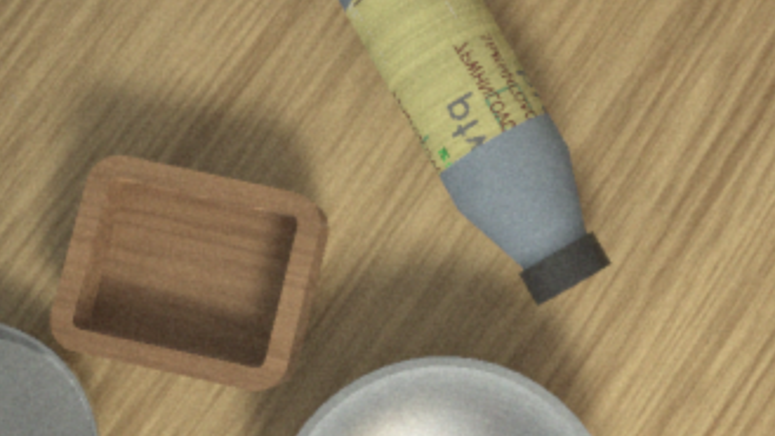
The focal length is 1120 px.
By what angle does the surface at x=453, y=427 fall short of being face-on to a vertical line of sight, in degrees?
35°
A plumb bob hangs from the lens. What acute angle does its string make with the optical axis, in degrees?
6°
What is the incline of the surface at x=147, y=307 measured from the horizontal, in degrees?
0°
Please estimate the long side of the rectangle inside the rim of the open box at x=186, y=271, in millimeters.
68 mm
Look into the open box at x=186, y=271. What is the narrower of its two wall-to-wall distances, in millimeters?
54 mm
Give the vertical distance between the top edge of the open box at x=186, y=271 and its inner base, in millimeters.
18 mm
